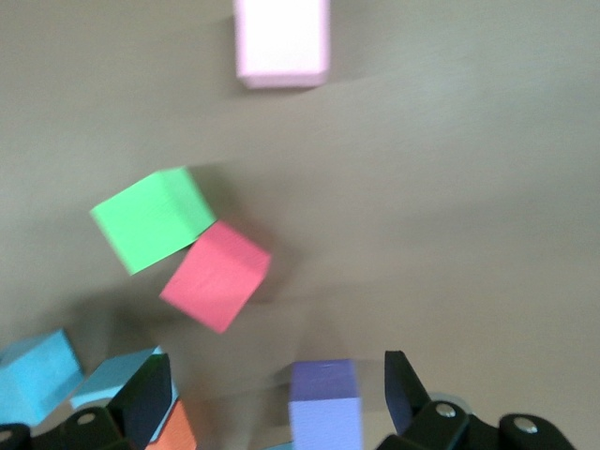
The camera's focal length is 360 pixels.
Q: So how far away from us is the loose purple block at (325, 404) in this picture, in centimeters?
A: About 31.2 cm
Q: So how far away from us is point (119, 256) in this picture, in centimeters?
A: About 34.8 cm
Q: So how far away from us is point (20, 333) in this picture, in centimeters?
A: About 36.8 cm
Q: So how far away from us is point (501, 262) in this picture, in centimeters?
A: About 34.2 cm
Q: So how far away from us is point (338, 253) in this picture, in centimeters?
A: About 34.4 cm
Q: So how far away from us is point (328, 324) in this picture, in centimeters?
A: About 36.0 cm
